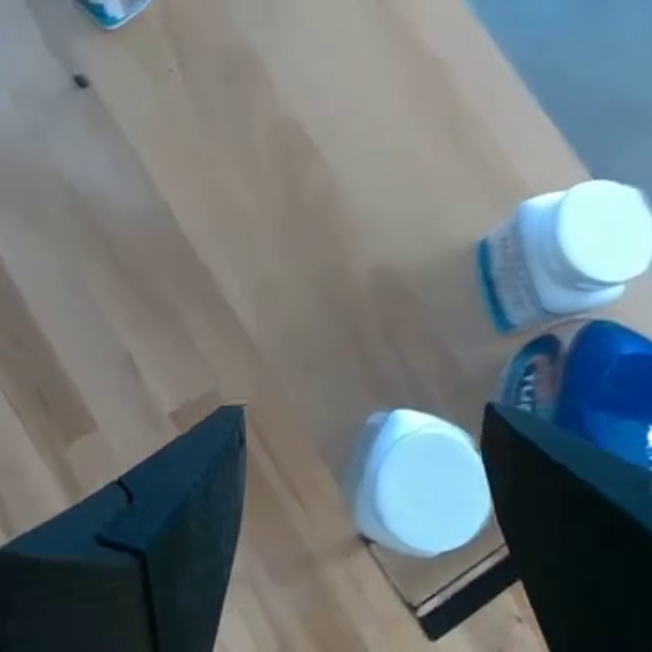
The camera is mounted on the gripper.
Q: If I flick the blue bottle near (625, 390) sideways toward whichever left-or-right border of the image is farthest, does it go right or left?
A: Left
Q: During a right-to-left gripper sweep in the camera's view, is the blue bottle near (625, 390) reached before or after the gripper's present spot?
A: Before
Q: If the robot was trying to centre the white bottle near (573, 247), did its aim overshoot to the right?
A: No
